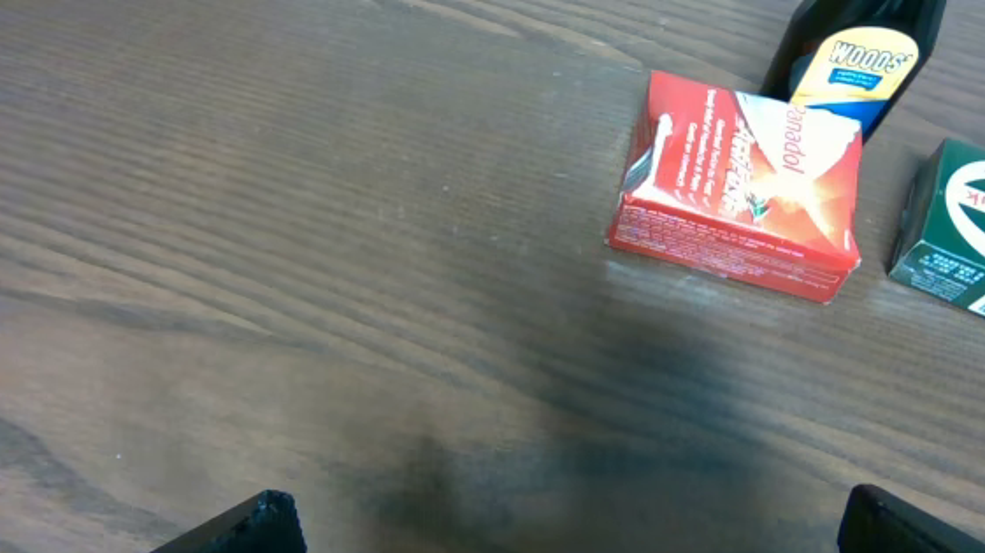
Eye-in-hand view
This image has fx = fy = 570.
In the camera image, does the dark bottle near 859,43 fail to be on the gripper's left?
Yes.
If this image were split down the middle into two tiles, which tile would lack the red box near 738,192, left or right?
Left.
